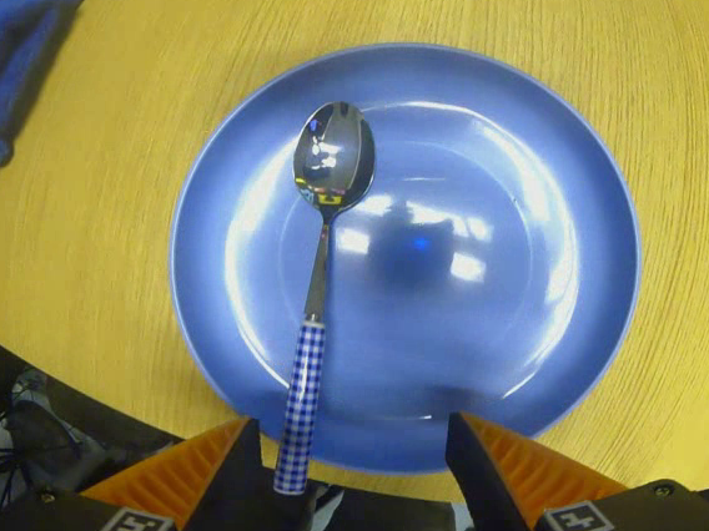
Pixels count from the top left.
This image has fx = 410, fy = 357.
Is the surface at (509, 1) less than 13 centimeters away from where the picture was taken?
nope
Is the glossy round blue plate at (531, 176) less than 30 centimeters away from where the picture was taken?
yep
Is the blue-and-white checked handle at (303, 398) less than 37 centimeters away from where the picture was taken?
yep
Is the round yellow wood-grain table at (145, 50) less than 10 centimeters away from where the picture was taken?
nope
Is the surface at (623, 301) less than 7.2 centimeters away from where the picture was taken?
nope
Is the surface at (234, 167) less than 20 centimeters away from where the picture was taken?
yep
